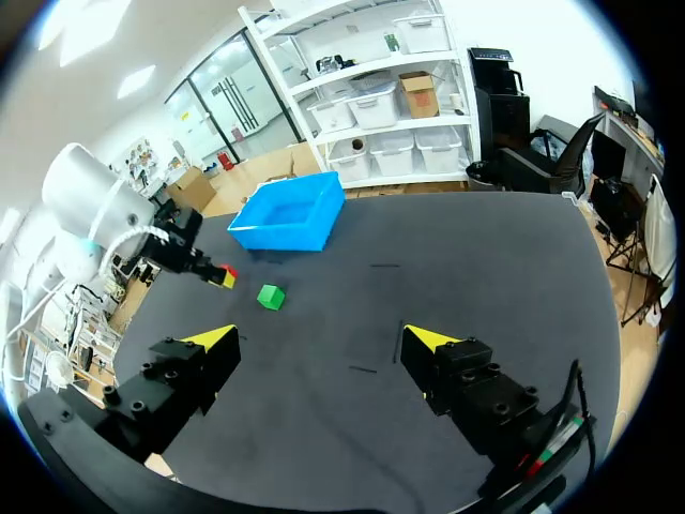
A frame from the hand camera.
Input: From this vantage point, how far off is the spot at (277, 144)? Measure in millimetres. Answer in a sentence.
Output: The camera sees the spot at (277, 144) at a depth of 3544 millimetres.
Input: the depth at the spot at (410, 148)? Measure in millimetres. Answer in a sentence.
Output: Along the camera's viewing axis, the spot at (410, 148) is 1300 millimetres out.
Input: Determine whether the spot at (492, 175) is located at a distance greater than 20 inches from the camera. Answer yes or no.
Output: yes
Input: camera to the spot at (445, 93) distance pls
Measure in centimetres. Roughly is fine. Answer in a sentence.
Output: The spot at (445, 93) sits 117 centimetres from the camera.
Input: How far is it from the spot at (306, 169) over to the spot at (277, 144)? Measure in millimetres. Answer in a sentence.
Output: The straight-line distance between the spot at (306, 169) and the spot at (277, 144) is 1622 millimetres.
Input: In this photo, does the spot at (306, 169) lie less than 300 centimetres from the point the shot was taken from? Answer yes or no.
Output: yes
